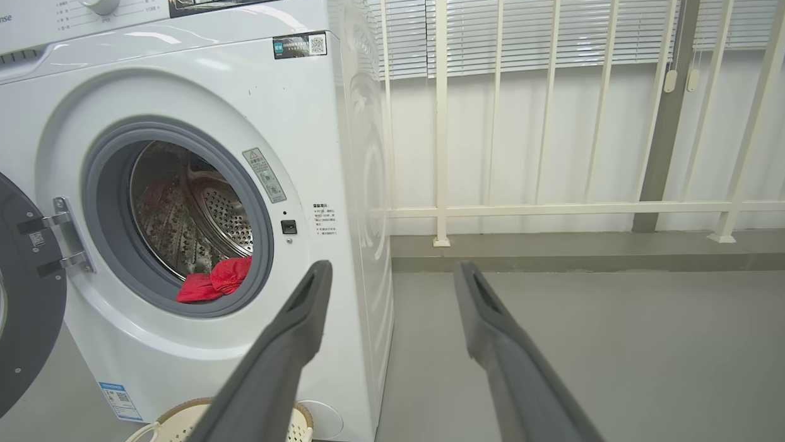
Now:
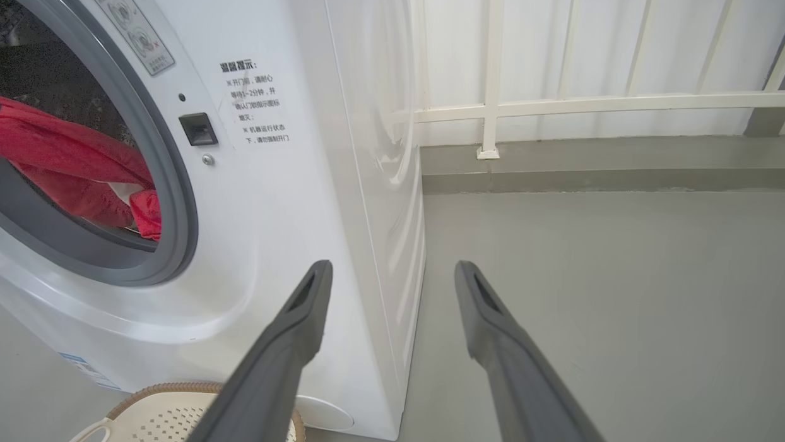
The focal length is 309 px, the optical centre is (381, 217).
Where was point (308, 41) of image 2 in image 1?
[348, 198]
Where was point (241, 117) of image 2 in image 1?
[316, 224]
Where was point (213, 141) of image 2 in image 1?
[295, 232]
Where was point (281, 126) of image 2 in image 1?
[334, 228]
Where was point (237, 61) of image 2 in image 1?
[321, 204]
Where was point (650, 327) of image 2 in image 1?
[552, 367]
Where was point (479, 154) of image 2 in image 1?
[435, 243]
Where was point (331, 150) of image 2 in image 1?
[352, 239]
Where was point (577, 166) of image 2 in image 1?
[507, 253]
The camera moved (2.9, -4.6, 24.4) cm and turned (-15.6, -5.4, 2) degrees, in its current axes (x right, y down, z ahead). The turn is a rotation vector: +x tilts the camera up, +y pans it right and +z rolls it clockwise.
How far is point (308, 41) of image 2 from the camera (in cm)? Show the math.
Match in image 1: (348, 198)
Lens distortion: small
Corrected for the turn = (348, 198) rotated by (15.6, 5.4, -2) degrees = (374, 111)
Parallax in y = 111 − 41 = 70 px
Pixels from centre = 111 − 217 = -106 px
Depth = (focal length × move down − pixels from centre × move ahead) / parallax = (309 × (-4.6) − (-106) × 24.4) / 70 = (-1421.4 − (-2586.4)) / 70 = 1165 / 70 = 16.6 cm
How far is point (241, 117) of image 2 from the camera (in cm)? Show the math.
Match in image 1: (316, 224)
Lens distortion: small
Corrected for the turn = (316, 224) rotated by (15.6, 5.4, -2) degrees = (343, 141)
Parallax in x = 343 − 241 = 102 px
Pixels from centre = 343 − 381 = -38 px
Depth = (focal length × move right − pixels from centre × move ahead) / parallax = (309 × 2.9 − (-38) × 24.4) / 102 = (896.1 − (-927.2)) / 102 = 1823.3 / 102 = 17.9 cm
